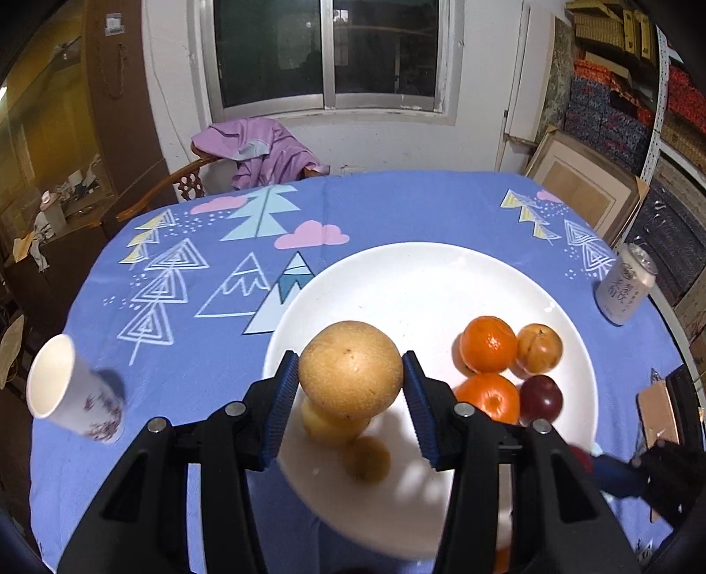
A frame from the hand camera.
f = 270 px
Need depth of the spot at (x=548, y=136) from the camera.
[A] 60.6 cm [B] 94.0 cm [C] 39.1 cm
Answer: [B]
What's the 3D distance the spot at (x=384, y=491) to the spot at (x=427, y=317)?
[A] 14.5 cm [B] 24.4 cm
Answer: [A]
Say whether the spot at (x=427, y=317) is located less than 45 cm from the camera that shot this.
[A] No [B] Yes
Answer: [B]
